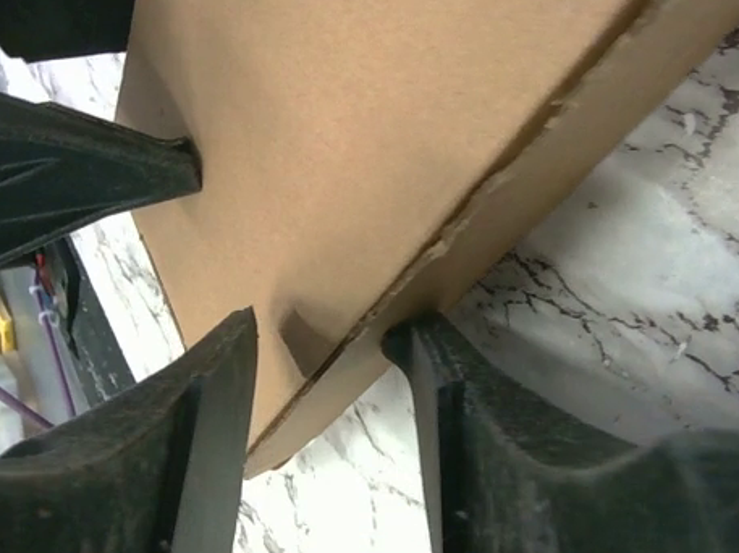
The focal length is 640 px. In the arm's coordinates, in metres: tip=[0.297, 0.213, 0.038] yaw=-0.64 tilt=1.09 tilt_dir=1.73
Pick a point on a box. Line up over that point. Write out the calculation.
Box: pixel (400, 47)
Where the gripper would land: (333, 321)
Offset right in the image ≈ 0.034 m
Offset up in the image ≈ 0.059 m
Image right, in the arm's axes = (cos(yaw), sin(yaw)) = (cos(-0.64), sin(-0.64)) = (0.802, -0.597)
Image up, in the arm's axes = (-sin(yaw), cos(yaw)) = (0.597, 0.802)
Move = offset right × image right + offset up × image up = 0.034 × (0.802, -0.597) + 0.059 × (0.597, 0.802) = (0.062, 0.027) m
Target = tip + move = (0.297, 0.213) + (0.062, 0.027) = (0.359, 0.240) m
Distance to move = √(0.062² + 0.027²) = 0.068 m
Lined up before the move (within 0.02 m)? 0.068 ≥ 0.02, so no
